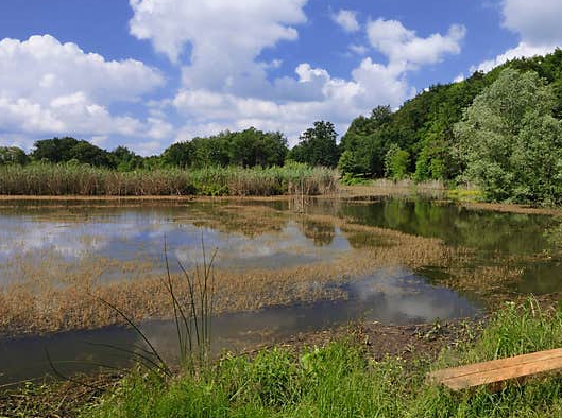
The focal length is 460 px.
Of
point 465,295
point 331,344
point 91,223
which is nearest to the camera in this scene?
point 331,344

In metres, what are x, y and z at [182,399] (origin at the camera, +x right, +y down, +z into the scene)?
(-0.76, 1.50, 3.57)

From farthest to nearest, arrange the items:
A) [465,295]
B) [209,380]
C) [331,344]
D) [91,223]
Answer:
[91,223] → [465,295] → [331,344] → [209,380]

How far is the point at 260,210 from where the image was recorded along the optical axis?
106 ft

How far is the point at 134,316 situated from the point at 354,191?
5361 cm

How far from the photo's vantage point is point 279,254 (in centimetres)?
1547

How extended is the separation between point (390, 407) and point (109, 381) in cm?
393

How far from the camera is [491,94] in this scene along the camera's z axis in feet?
125

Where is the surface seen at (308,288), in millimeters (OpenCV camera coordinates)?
(701, 1951, 11061)

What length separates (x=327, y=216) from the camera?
1132 inches

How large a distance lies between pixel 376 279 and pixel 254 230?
1014 cm

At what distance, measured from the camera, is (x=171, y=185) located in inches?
1783

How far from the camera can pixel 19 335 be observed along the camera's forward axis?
25.9 ft

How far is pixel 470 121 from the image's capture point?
138 ft

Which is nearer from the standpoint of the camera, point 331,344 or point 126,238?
point 331,344

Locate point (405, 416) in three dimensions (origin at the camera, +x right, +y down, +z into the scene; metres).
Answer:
(1.04, 1.74, 3.59)

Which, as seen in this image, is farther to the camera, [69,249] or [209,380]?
[69,249]

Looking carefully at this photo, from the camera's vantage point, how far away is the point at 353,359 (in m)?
5.15

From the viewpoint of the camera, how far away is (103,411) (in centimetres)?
372

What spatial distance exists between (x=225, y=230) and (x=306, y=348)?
50.5 ft

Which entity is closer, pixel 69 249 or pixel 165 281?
pixel 165 281

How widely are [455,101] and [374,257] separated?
64.2 meters

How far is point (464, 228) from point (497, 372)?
19.9 m
